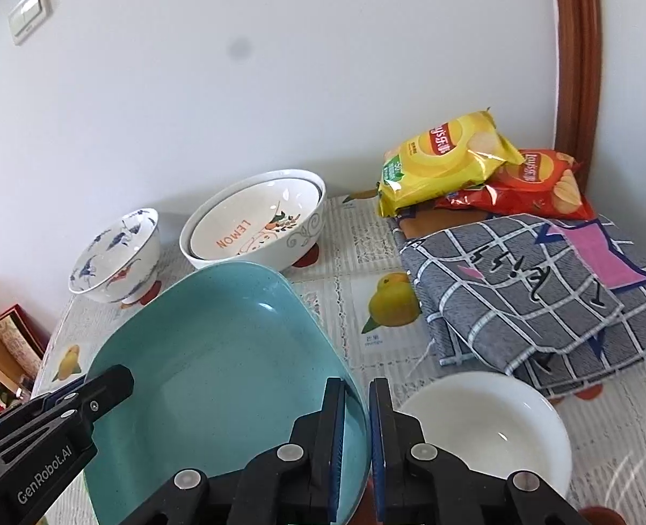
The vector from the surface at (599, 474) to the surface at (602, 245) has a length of 22.9 centimetres.
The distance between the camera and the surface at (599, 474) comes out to 14.4 centimetres.
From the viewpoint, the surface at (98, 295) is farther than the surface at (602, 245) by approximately 12.6 centimetres.
